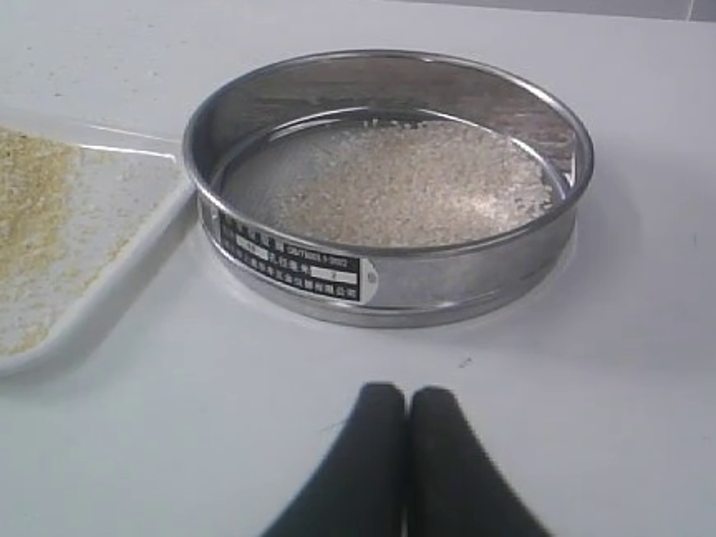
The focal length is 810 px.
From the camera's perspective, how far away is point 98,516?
0.294 meters

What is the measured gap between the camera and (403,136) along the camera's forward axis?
19.21 inches

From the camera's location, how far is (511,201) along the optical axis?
1.420 ft

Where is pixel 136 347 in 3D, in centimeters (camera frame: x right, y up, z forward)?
(-9.4, -3.3, 35.8)

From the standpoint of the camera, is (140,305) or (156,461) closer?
(156,461)

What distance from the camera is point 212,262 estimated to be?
0.403 meters

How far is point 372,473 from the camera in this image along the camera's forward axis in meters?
0.090

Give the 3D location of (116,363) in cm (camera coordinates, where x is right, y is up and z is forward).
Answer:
(-10.0, -3.9, 35.0)

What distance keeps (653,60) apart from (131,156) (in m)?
0.380

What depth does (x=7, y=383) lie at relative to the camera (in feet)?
1.119

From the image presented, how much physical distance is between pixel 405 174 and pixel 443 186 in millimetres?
24

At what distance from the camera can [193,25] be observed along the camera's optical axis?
24.74 inches

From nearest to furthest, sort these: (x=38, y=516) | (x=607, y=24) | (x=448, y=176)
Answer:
(x=38, y=516)
(x=448, y=176)
(x=607, y=24)

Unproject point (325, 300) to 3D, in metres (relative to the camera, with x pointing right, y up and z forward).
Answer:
(-0.014, -0.014, 0.356)

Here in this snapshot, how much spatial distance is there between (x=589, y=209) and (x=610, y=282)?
0.063m

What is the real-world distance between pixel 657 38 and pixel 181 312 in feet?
1.468

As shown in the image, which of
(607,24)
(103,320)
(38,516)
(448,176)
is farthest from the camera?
(607,24)

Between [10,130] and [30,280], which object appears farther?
[10,130]

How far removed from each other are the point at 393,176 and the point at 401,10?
26.7cm

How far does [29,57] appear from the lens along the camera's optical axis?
57.9 centimetres

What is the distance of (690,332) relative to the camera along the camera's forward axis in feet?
1.203

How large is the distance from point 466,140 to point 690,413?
216mm

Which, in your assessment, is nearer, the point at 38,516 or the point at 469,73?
the point at 38,516
